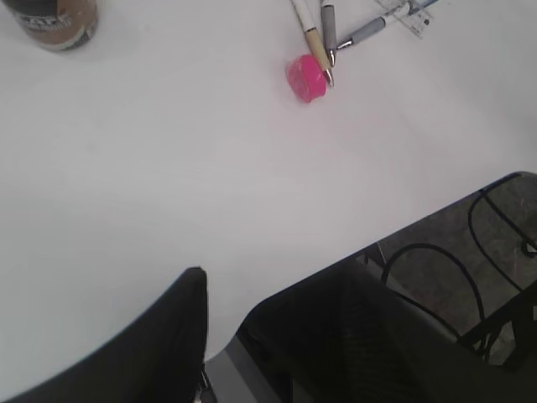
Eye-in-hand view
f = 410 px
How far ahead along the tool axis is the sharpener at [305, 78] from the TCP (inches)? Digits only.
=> 10
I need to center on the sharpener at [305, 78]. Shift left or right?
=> right
